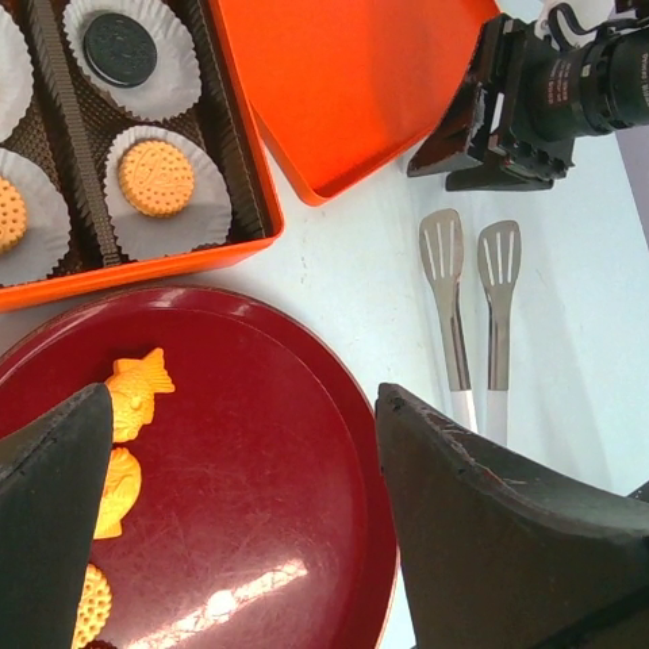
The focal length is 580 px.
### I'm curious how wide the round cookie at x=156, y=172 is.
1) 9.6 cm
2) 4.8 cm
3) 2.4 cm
2

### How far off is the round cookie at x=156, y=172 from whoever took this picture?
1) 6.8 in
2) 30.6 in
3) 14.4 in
3

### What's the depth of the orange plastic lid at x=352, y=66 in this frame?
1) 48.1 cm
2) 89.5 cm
1

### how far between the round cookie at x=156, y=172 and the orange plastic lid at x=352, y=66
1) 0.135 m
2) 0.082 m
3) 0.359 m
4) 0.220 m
4

